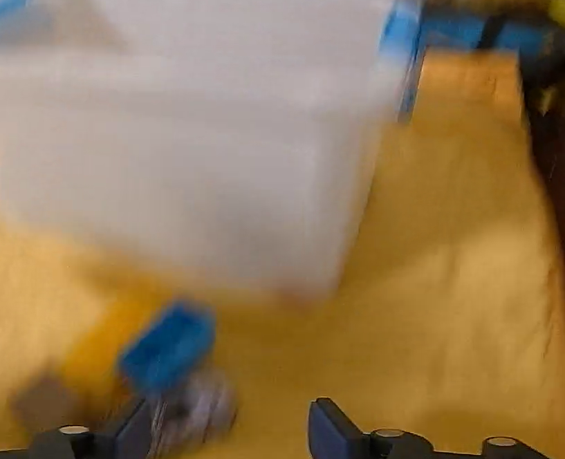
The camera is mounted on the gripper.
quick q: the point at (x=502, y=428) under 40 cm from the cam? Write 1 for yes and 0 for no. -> 1
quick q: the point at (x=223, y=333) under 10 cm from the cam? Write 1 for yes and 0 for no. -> 0
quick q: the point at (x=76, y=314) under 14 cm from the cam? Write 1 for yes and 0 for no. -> 0
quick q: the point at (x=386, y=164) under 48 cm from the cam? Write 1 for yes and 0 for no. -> 1
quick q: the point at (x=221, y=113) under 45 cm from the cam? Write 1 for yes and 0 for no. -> 1
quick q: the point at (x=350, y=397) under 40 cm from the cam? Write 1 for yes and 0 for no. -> 1
